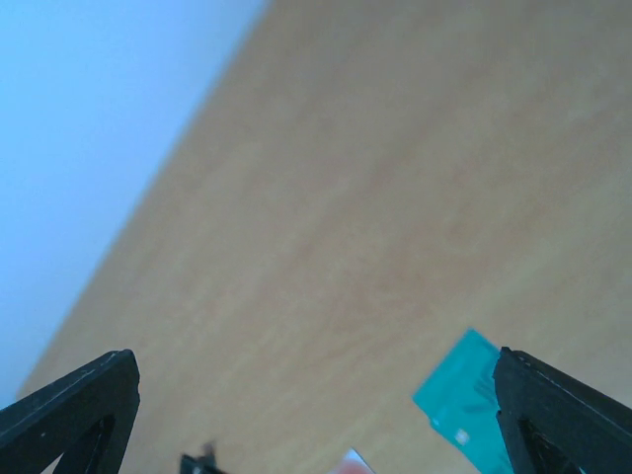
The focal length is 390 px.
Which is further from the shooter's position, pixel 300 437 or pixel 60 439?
pixel 300 437

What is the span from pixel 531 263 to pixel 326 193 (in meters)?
0.202

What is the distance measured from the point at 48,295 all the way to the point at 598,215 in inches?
29.98

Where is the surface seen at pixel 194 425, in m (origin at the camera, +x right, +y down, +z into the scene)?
(-0.155, 0.248, 0.500)

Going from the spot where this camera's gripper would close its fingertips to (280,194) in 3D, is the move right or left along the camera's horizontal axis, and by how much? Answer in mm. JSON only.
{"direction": "left", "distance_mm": 38}

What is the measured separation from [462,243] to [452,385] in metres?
0.120

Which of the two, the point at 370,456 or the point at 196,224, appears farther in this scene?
the point at 196,224

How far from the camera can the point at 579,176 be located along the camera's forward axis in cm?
28.5

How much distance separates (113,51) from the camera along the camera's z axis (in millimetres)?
421

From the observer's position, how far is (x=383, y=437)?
355 millimetres

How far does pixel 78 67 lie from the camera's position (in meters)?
0.414

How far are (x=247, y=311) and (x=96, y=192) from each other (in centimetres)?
28.8

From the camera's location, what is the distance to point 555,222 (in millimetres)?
291

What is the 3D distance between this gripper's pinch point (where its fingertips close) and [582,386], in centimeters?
5.5

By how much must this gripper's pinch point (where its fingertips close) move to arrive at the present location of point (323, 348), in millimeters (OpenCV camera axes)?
(10, 83, 303)

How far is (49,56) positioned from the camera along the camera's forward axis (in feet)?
1.284

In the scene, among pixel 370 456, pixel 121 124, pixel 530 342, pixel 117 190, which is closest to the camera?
pixel 530 342

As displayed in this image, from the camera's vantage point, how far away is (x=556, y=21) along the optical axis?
0.985 ft

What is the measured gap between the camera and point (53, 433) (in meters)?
0.066

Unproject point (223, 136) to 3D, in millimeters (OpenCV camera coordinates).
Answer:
(-117, -127, 506)

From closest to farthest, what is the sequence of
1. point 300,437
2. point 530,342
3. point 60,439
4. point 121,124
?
point 60,439 → point 530,342 → point 300,437 → point 121,124

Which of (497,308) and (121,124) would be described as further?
(121,124)

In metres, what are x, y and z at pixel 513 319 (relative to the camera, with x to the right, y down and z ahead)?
(0.157, 0.067, 0.303)

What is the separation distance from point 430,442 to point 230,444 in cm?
24.9

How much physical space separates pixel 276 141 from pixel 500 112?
0.240 meters

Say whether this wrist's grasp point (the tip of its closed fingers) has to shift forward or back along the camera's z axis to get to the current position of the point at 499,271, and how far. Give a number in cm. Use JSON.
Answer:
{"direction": "forward", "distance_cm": 21.5}

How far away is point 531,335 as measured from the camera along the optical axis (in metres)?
0.294
